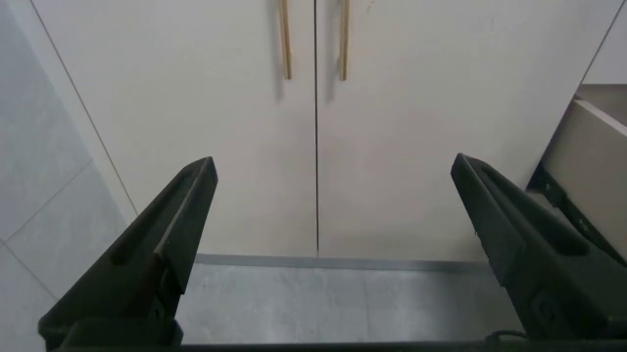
Depth of the cabinet doors @ (411, 127) from the viewer?
Answer: 51.5 centimetres
how far away is the spot at (542, 83) from the camera in this shot
Answer: 46.0 centimetres
Which one's further back, the spot at (458, 61) or the spot at (226, 320)?
Answer: the spot at (226, 320)
Identify whichever of the spot at (281, 74) and the spot at (83, 162) lies farther from the camera.
Answer: the spot at (83, 162)
Along the viewing direction, how far away is the spot at (550, 58)?
Answer: 43.8 centimetres
Estimate how far the cabinet doors @ (411, 127) lies from the spot at (550, 58) in the physical scene.
Answer: 20.3 centimetres
30 centimetres: is the spot at (28, 331) farther than that from the camera? Reply YES or NO.
Answer: YES
What distance is there between the spot at (226, 320) and the spot at (542, 83)?
Answer: 75.8 centimetres
